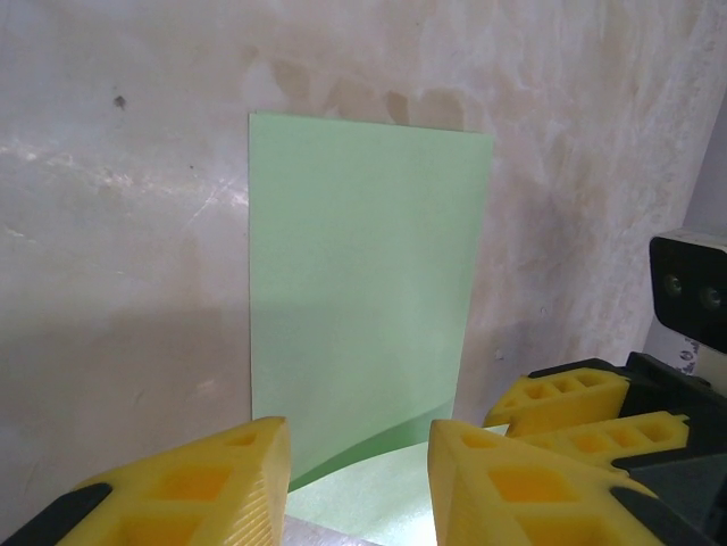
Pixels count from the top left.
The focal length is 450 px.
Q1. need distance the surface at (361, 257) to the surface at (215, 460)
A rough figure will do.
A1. 7 centimeters

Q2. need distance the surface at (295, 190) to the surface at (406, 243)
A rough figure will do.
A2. 5 centimeters

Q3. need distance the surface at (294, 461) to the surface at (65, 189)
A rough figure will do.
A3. 9 centimeters

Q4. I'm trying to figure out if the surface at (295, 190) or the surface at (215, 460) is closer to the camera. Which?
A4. the surface at (215, 460)

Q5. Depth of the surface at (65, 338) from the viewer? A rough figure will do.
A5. 8 centimeters

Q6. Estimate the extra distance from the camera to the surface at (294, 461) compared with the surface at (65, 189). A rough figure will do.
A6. 6 centimeters

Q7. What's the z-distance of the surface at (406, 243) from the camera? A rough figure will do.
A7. 14 centimeters

